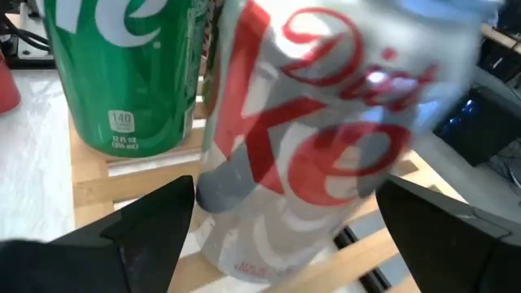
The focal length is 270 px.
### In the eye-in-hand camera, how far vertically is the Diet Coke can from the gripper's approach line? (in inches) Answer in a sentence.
I'd say 2.0 in up.

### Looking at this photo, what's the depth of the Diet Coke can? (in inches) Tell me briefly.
Around 2.2 in.

